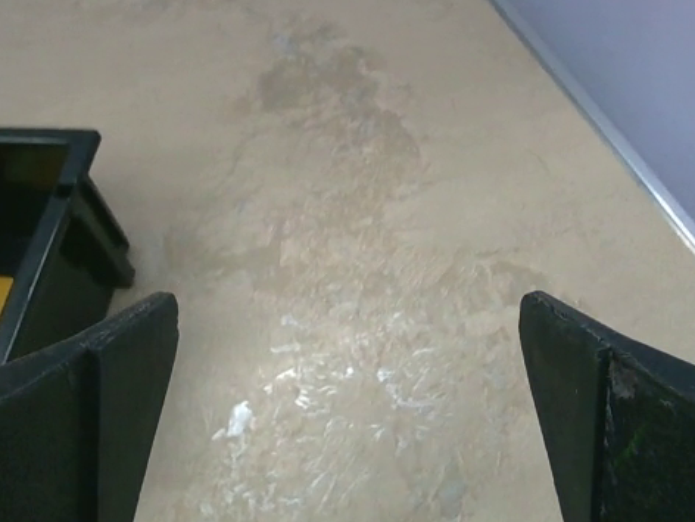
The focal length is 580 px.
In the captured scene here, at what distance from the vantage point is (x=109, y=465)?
11.0cm

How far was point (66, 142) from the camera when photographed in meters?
0.24

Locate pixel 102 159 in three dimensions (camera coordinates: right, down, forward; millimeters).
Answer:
(-147, -60, 344)

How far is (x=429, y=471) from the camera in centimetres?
25.0

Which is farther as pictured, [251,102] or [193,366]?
[251,102]

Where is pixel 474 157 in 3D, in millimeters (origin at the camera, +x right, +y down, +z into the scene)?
(75, -61, 338)

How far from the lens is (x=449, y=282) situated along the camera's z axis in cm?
29.6

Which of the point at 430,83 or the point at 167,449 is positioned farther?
the point at 430,83

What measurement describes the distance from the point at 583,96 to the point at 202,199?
25.3cm

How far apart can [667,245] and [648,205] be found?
0.03 meters

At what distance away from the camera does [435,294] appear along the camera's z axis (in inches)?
11.52

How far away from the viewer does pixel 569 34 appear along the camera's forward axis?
41.0cm

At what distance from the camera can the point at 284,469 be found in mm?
251

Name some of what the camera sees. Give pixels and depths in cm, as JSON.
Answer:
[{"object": "metal rail", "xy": [592, 103], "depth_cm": 37.1}]

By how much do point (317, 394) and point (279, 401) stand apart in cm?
1.8

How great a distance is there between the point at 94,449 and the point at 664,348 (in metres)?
0.26

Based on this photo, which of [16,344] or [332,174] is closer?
[16,344]

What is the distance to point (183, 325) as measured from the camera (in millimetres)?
287
